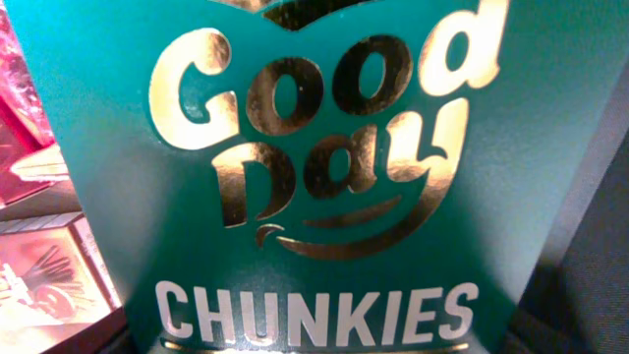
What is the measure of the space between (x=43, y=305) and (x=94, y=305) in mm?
43

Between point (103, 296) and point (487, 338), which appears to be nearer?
point (487, 338)

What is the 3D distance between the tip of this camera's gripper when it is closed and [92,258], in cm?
18.2

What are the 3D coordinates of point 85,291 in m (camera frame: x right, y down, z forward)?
(-0.153, 0.079, 0.213)

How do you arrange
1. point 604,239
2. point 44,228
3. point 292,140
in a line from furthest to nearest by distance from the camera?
point 44,228 → point 604,239 → point 292,140

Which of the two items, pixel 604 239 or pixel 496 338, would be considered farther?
pixel 604 239

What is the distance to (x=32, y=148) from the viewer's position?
170 millimetres

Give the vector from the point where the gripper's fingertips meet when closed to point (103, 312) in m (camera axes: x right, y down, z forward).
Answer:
(-0.144, 0.060, 0.124)

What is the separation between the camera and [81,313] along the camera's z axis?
22.3 centimetres

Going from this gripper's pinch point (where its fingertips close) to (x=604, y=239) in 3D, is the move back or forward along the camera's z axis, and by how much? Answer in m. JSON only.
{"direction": "forward", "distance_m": 0.055}

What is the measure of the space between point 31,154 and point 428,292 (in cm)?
20.7

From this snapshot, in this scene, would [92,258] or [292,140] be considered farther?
[92,258]

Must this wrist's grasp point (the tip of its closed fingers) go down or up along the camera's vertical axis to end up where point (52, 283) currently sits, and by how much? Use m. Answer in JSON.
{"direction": "down", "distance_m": 0.039}

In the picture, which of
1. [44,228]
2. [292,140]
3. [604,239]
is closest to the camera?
[292,140]

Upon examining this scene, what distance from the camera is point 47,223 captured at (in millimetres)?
208

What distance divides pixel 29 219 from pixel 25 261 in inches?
1.12

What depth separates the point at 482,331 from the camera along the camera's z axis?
0.198ft

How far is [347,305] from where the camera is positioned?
0.057 m

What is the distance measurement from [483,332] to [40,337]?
1.208ft

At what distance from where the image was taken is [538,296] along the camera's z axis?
183 mm

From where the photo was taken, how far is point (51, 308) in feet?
0.739

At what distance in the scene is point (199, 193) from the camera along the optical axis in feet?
0.160

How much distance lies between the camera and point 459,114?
0.044 metres

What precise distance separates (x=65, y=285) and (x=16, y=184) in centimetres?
8.1

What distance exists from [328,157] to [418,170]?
1.3cm

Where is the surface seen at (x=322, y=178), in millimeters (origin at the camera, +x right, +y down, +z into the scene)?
(2, 0, 47)

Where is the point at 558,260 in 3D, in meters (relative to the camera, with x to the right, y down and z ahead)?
(0.136, 0.047, 0.174)
